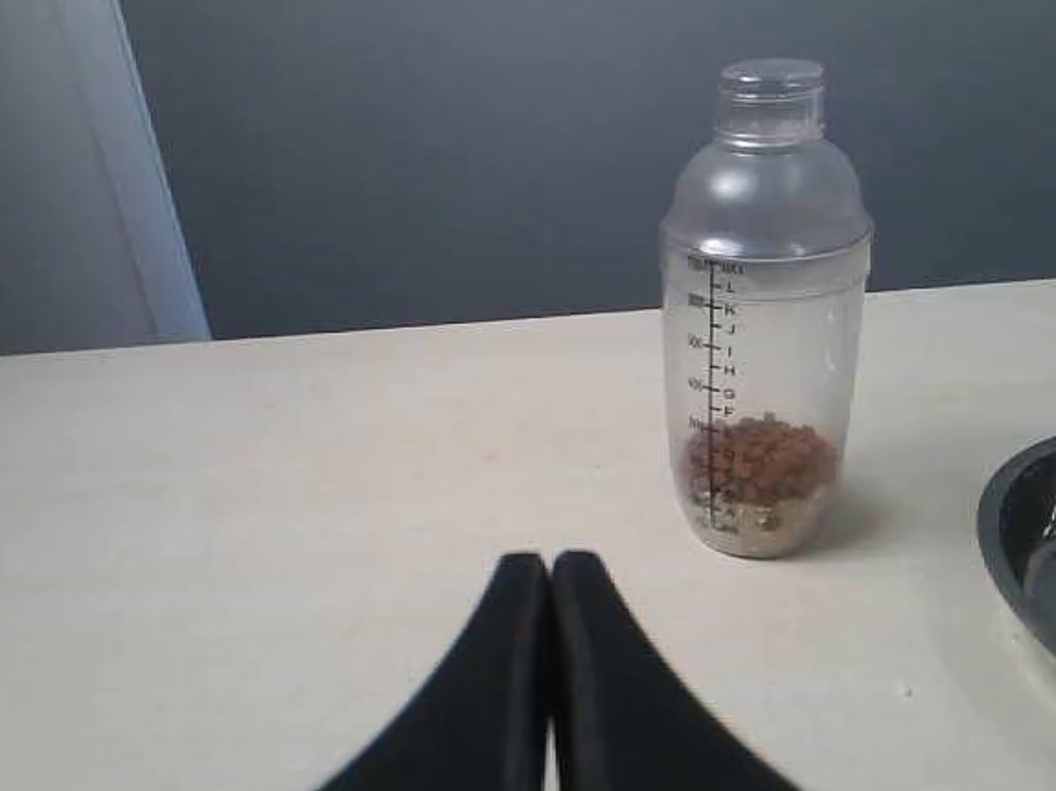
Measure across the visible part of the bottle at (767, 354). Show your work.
Physical size ~ 22.3 cm
Endpoints: (767, 61), (767, 558)
Size in the image = 558 - 61 = 497 px
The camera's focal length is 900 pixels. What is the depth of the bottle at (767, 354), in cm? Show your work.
Distance from the camera = focal length * physical size / size in the image = 900 * 22.3 / 497 = 40.4 cm
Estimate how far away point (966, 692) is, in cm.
35.8
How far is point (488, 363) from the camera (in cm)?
65.6
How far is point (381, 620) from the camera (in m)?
0.419
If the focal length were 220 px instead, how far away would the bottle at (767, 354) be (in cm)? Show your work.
Distance from the camera = focal length * physical size / size in the image = 220 * 22.3 / 497 = 9.9 cm
